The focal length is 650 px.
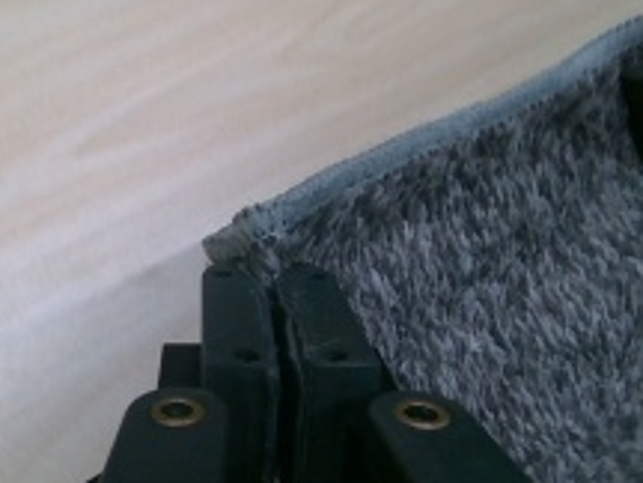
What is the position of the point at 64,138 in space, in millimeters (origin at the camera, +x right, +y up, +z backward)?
(-70, 28, -169)

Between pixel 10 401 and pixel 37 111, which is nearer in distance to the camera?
pixel 10 401

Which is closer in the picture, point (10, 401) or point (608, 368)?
point (10, 401)

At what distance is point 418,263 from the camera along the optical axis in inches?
5.68

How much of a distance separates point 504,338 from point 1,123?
14.0cm

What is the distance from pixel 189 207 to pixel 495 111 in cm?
7.8

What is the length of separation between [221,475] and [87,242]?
0.11 metres

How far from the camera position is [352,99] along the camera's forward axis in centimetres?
20.7

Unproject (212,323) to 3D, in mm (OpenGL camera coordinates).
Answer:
(-15, -11, -88)

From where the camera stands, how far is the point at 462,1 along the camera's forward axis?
0.809ft

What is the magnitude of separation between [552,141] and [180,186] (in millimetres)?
90

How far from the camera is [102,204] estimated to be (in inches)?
6.41

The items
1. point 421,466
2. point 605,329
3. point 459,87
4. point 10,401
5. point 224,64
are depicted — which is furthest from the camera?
point 459,87

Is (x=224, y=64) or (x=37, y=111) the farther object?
(x=224, y=64)

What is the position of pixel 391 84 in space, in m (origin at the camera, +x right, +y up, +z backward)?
(0.021, 0.049, -0.215)

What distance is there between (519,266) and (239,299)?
0.09 m

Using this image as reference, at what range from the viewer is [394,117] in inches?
8.22

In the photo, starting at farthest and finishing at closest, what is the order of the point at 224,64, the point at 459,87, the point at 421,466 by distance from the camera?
the point at 459,87 > the point at 224,64 > the point at 421,466

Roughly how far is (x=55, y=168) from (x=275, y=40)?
0.278 feet

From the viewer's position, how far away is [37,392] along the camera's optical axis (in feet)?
0.44

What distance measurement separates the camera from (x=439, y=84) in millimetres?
221

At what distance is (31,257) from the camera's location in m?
0.15

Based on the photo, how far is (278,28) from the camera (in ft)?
0.70
